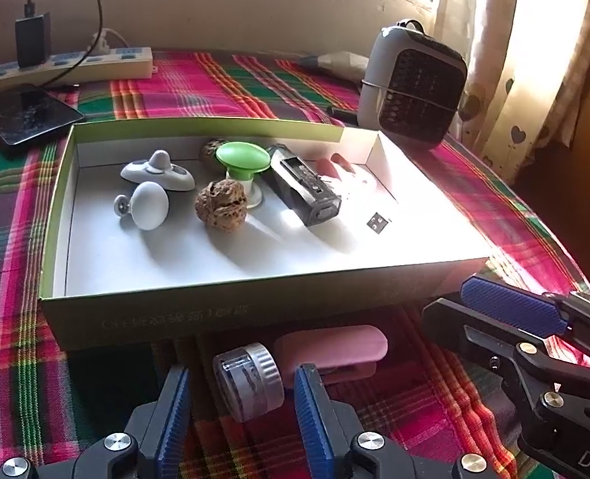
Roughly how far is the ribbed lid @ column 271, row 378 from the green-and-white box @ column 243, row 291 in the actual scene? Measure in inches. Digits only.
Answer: 1.4
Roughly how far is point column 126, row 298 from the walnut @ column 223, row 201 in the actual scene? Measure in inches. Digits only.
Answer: 3.3
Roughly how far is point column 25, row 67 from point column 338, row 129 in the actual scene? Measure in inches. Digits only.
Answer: 14.7
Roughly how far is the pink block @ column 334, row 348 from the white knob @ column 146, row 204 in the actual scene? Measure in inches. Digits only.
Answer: 4.5
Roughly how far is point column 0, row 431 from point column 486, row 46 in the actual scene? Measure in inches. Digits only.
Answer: 27.0
